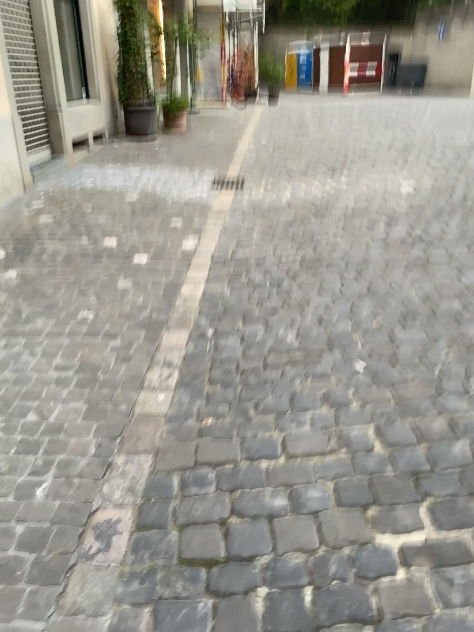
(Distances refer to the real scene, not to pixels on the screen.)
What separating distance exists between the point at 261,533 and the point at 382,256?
7.84 ft

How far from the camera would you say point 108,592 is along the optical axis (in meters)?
1.53

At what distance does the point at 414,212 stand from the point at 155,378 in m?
2.91

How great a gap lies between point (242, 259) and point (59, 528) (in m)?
2.35

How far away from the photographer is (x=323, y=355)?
2562 mm

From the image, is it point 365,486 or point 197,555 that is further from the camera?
point 365,486

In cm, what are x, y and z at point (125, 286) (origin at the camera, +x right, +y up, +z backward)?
(-71, 18, -336)

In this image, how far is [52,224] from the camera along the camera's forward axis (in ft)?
14.5

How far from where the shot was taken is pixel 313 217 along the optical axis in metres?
4.47

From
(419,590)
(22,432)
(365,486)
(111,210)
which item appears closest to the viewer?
(419,590)

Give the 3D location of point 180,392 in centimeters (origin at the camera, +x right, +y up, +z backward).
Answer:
(-26, -36, -239)

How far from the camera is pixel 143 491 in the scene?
74.1 inches

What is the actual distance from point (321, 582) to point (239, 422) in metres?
0.77

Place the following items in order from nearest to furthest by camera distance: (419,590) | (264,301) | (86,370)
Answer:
(419,590) < (86,370) < (264,301)

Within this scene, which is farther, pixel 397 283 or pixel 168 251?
pixel 168 251

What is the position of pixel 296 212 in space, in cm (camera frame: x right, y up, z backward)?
(51, 89, -462)

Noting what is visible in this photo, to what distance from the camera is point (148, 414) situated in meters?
2.26

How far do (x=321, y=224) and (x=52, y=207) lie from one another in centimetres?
246

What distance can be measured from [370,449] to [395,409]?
0.26 meters

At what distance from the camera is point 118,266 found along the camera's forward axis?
11.9 ft

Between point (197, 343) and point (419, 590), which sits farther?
point (197, 343)

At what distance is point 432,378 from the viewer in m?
2.33

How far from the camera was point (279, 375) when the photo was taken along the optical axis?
2447 mm
